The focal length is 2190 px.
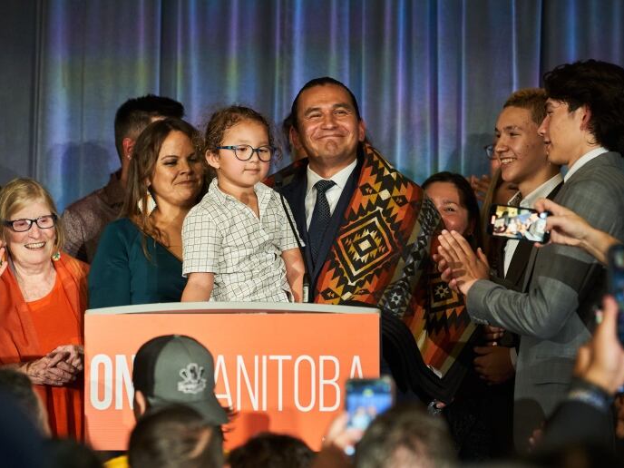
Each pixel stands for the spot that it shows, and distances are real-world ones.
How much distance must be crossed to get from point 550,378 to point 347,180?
7.35 ft

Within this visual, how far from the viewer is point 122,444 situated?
537 cm

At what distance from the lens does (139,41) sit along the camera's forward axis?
425 inches

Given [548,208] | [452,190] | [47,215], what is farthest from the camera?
[452,190]

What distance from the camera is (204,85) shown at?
1086 cm

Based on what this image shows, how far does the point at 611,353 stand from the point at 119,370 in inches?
75.3

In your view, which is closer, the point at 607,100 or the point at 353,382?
the point at 353,382

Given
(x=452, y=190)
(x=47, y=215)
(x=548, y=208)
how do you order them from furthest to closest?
(x=452, y=190) > (x=47, y=215) > (x=548, y=208)

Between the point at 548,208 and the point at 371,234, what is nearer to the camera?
the point at 548,208

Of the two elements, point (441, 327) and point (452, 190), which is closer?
point (441, 327)

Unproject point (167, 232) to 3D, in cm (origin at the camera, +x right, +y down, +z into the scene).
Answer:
(-50, 0, 763)

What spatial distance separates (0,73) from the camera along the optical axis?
11006 millimetres

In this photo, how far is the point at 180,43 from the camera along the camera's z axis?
10.9 meters

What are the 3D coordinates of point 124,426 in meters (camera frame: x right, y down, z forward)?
(-0.46, 0.47, 5.40)

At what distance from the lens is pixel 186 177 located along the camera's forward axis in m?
7.71

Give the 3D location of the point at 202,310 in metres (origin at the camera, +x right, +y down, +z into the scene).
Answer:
(-0.27, 0.19, 5.42)

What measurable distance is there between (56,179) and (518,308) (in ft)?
17.0

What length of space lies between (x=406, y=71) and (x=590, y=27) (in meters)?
0.92

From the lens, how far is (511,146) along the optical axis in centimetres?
827

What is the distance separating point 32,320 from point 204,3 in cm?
378

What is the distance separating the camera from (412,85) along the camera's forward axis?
10.7 meters

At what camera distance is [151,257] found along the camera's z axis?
7398 millimetres

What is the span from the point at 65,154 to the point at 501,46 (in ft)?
7.18
